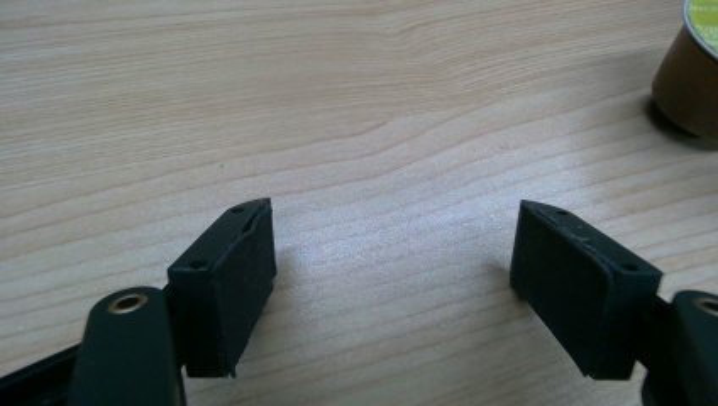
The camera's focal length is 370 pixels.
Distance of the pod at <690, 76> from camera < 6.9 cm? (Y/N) N
